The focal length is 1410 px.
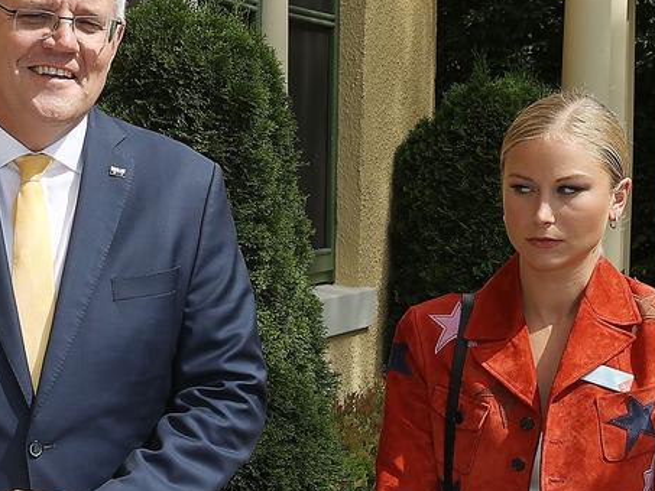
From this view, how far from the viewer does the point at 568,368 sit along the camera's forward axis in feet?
8.69

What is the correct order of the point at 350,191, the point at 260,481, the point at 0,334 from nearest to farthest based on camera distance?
1. the point at 0,334
2. the point at 260,481
3. the point at 350,191

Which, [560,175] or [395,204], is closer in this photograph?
[560,175]

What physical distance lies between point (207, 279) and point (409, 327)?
48 centimetres

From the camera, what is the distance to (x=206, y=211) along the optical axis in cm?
254

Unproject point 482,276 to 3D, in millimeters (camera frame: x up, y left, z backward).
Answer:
(-177, -878, -8012)

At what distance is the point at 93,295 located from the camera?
7.91ft

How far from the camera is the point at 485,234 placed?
8.02 meters

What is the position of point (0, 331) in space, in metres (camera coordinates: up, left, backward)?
(-0.15, 0.55, -2.36)

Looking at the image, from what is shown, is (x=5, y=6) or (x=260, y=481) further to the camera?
(x=260, y=481)

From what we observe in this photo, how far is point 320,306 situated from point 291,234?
0.41 metres

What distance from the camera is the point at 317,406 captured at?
4.38 m

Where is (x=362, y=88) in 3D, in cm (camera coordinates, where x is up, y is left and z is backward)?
(87, -19, -779)

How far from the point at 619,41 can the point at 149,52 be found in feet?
15.6

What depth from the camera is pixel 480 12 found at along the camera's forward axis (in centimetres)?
1607

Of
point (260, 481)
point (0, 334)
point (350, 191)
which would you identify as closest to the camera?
point (0, 334)

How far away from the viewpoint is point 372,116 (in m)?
7.97

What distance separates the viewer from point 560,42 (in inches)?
633

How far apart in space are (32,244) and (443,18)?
14250mm

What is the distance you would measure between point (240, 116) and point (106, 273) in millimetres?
1962

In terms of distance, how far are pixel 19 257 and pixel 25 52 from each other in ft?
1.16

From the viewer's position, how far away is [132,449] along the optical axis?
8.02 ft

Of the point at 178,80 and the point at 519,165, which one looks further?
the point at 178,80
